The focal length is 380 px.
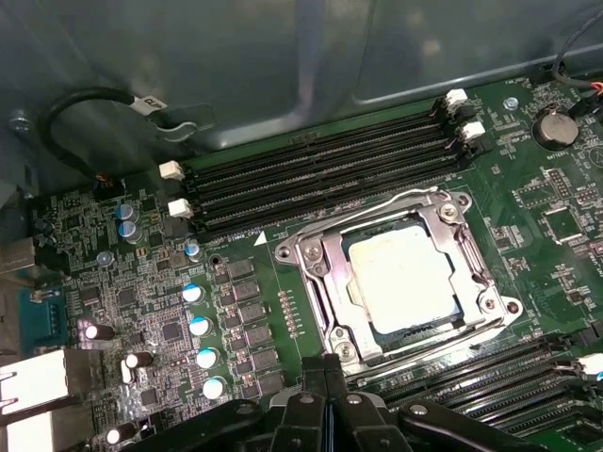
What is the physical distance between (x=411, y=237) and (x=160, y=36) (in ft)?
0.430

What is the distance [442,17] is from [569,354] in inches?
6.11

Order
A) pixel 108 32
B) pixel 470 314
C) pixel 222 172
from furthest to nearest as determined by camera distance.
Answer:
pixel 222 172 → pixel 470 314 → pixel 108 32

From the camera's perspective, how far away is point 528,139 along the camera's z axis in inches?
7.95

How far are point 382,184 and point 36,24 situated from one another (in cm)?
14.8

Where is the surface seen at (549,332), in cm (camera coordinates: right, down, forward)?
(11.5, 4.7, 17.0)

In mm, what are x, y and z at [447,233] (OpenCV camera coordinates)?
(70, 1, 176)

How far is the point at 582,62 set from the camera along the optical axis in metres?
0.224

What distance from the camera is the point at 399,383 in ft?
0.526

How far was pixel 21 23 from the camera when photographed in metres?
0.109

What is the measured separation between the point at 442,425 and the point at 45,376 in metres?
0.133

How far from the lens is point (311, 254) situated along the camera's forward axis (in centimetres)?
17.4

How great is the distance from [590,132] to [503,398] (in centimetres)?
15.4

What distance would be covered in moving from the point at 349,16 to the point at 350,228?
89 millimetres

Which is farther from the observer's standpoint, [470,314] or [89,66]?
[470,314]

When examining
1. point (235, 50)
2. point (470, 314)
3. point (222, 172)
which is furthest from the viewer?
point (222, 172)

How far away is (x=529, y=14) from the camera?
0.562 ft

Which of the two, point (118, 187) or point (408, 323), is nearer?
point (408, 323)

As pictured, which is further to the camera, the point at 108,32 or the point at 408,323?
the point at 408,323

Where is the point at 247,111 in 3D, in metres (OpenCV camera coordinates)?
(-0.025, -0.057, 0.180)

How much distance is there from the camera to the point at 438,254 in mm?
173

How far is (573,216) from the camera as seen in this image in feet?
0.619

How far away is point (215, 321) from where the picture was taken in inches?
6.62
